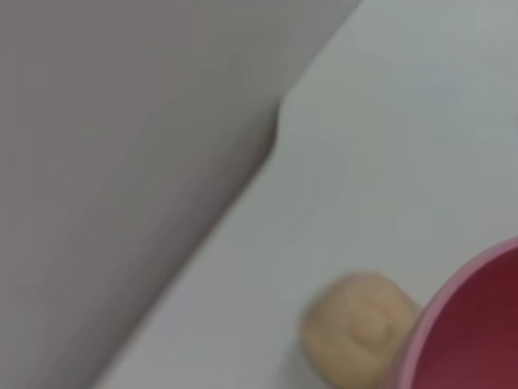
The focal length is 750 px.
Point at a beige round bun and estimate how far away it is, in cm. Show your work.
Position in the image: (357, 326)
Edge pixels: (323, 379), (384, 275)
Span in pixels = sqrt((384 - 323)**2 + (379 - 275)**2) = 121 px
True span ~ 5.7 cm
Depth = focal length * true span / span in pixels = 750 * 5.7 / 121 = 35.3 cm
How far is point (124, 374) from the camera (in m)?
0.419
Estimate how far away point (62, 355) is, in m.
0.439
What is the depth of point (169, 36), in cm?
42.5
